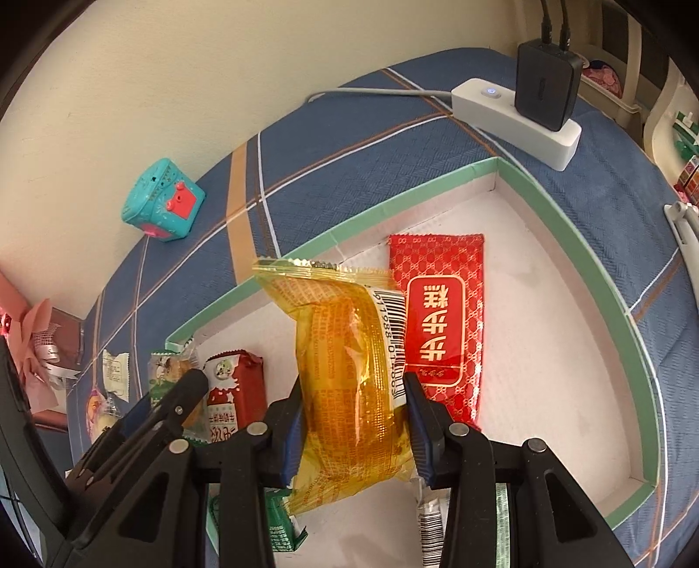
Input: whats closer to the camera the red snack packet at pixel 441,323 or point 455,119
Answer in a sentence.
Output: The red snack packet at pixel 441,323 and point 455,119 differ in depth, and the closer of them is the red snack packet at pixel 441,323.
Input: What is the depth value of point 524,134? Tell me briefly.
Output: Point 524,134 lies at roughly 14.8 centimeters from the camera.
Input: Say how far point 293,351 is from the red snack packet at pixel 441,323. Answer in a sentence.
Output: The vector from point 293,351 to the red snack packet at pixel 441,323 has a length of 9.7 centimeters.
Input: Verify: point 163,249 has smaller depth from the camera than point 462,384. Return a boolean.
Output: False
